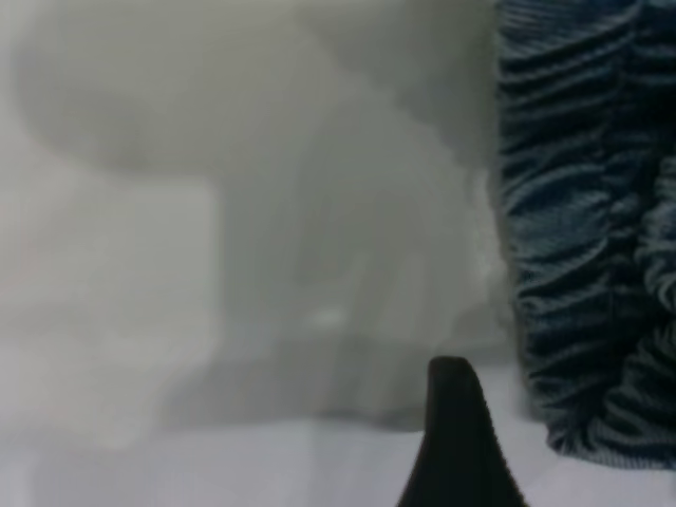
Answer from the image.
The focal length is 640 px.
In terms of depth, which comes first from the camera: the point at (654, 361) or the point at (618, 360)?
The point at (654, 361) is closest.

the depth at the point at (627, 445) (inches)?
The point at (627, 445) sits about 5.1 inches away.

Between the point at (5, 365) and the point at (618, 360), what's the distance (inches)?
That's roughly 5.2 inches.

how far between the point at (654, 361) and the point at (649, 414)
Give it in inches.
About 0.4 inches, straight-line.

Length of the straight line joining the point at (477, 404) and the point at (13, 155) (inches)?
Roughly 4.0 inches.

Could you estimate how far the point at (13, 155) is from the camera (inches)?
Around 5.1 inches.

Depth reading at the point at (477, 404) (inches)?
It's 4.2 inches away.

